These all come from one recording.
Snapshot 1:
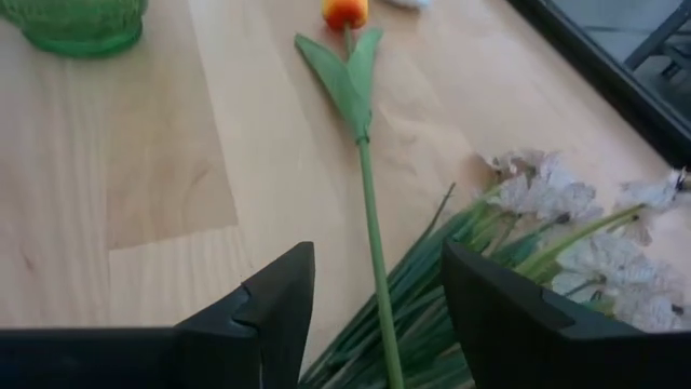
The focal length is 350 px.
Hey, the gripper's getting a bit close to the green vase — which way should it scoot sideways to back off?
Right.
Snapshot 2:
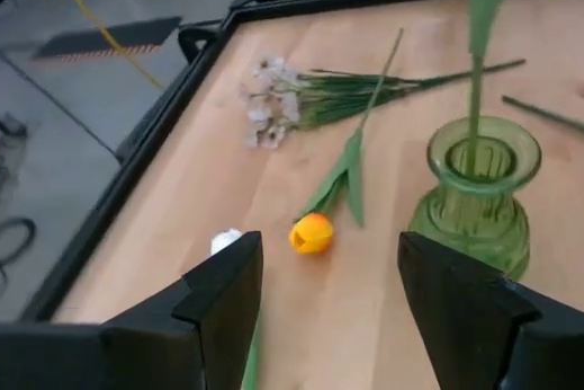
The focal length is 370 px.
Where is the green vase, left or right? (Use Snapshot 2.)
Right.
